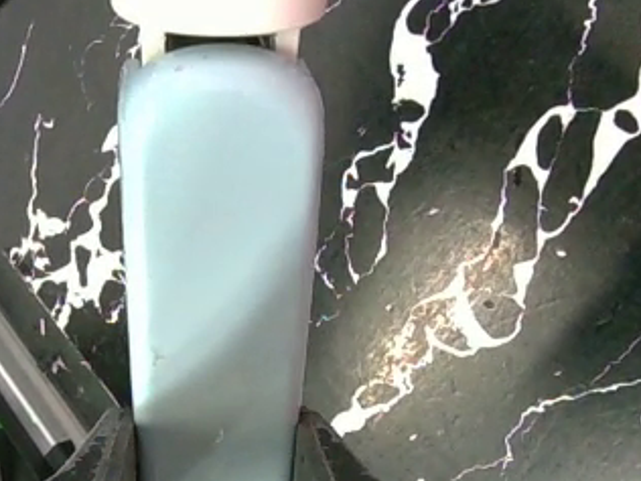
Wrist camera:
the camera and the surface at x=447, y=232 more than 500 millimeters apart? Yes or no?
no
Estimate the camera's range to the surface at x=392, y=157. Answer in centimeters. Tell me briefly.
The surface at x=392, y=157 is at a depth of 25.6 centimeters.
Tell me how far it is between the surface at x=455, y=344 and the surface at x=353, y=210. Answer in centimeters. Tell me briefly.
Measured point to point, the surface at x=455, y=344 and the surface at x=353, y=210 are 5.4 centimeters apart.
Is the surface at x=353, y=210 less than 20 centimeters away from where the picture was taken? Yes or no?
no
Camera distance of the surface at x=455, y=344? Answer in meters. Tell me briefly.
Measured from the camera, the surface at x=455, y=344 is 0.246 meters away.
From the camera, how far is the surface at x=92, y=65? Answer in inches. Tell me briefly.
Measured from the camera, the surface at x=92, y=65 is 12.7 inches away.
